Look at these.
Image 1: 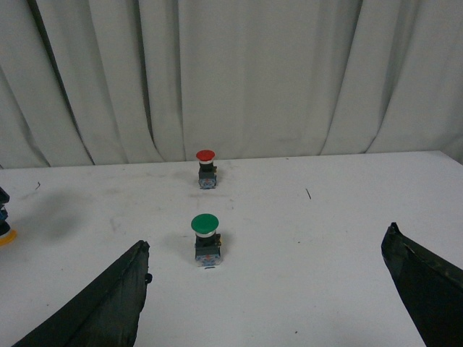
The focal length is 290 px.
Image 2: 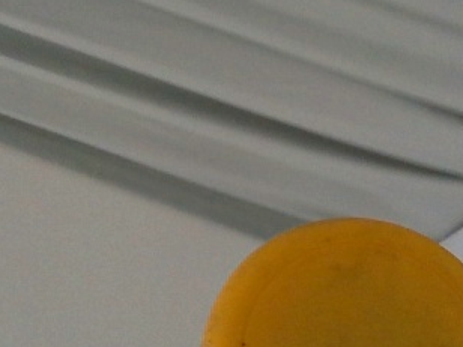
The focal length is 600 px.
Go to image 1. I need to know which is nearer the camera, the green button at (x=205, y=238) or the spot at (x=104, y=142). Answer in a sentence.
The green button at (x=205, y=238) is closer.
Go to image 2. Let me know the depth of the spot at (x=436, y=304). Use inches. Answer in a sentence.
It's roughly 2.7 in from the lens.
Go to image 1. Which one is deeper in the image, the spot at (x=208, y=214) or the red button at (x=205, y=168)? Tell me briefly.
Farther: the red button at (x=205, y=168)
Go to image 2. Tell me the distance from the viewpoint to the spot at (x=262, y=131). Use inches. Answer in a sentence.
It's 27.5 in away.
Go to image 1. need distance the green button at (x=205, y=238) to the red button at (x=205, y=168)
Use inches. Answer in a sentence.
It's about 8.6 in.
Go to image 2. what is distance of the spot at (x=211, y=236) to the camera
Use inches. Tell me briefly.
Depth: 34.6 in.
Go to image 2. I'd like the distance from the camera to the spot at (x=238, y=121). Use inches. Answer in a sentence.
The spot at (x=238, y=121) sits about 27.2 in away.
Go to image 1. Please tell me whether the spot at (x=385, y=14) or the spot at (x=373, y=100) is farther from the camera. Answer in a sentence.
The spot at (x=373, y=100), it's more distant.
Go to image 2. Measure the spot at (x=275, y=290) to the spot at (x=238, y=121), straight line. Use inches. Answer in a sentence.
I get 24.6 in.
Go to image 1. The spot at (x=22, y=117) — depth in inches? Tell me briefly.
Around 24.9 in.
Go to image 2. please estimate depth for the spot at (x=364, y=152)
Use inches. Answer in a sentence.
That's 26.9 in.
